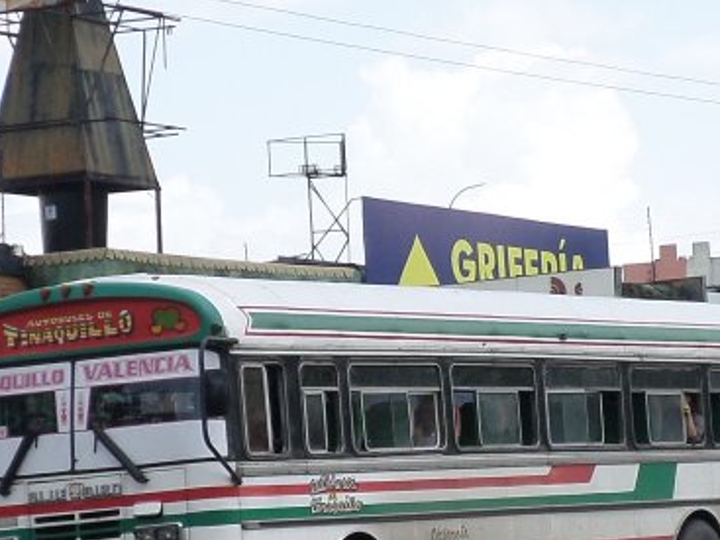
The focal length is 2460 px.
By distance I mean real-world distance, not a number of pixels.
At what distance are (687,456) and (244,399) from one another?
6.11m

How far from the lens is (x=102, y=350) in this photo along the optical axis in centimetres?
1736

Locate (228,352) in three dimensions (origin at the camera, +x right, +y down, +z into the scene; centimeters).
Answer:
(-91, 57, 1697)

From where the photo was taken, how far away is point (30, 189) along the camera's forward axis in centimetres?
4645

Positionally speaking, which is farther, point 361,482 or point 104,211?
point 104,211

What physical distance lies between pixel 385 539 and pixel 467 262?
25.2m

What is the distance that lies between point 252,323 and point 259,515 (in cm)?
137

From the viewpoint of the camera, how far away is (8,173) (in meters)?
45.9

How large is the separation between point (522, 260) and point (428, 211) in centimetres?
349

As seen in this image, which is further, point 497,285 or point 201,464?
point 497,285

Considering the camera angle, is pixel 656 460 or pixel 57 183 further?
pixel 57 183

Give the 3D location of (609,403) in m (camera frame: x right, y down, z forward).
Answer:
(2.14, 1.14, 21.05)

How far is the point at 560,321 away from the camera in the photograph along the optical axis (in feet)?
67.7

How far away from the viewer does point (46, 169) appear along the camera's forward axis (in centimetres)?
4570

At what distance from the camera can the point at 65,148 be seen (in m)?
45.5

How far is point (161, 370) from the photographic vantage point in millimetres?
17017

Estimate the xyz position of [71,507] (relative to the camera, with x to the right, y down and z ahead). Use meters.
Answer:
(-2.02, 1.67, 17.22)

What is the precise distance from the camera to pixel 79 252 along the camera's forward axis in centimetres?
3690

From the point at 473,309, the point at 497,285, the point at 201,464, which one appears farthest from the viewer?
the point at 497,285

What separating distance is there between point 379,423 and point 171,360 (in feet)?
6.95

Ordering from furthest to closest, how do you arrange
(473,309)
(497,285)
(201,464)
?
(497,285) > (473,309) > (201,464)

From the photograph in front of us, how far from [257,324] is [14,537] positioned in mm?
2308

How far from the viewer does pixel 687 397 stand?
22.1 metres
